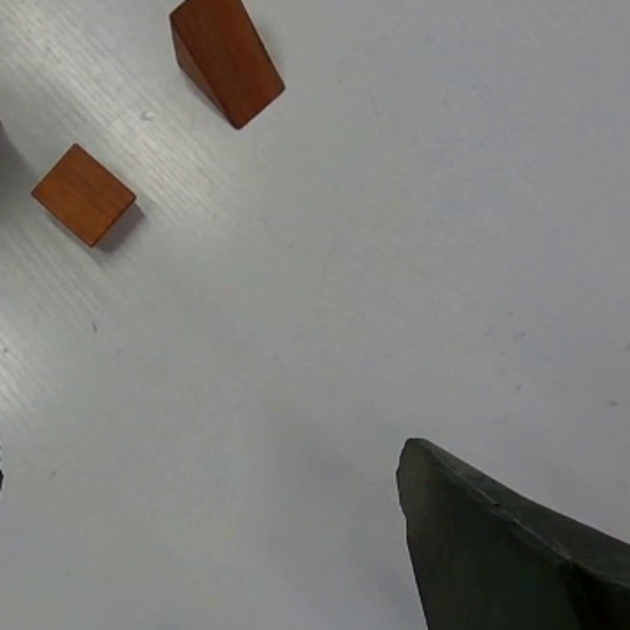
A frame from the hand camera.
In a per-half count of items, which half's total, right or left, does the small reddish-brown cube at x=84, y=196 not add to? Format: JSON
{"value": "right"}
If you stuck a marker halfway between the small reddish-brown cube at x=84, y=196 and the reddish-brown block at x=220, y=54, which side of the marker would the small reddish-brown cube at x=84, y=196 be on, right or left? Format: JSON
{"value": "left"}
